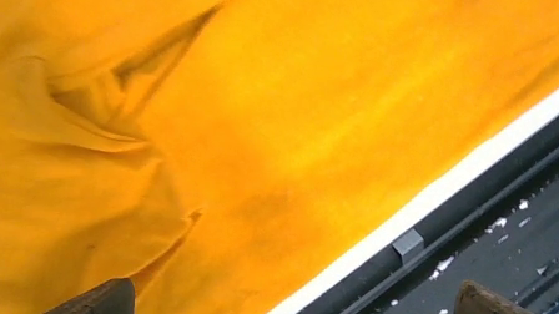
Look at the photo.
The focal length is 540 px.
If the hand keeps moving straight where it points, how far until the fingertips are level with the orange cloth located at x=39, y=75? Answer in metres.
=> 0.080
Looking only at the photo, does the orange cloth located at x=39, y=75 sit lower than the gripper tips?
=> no
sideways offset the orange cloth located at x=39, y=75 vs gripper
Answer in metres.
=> 0.089 to the left
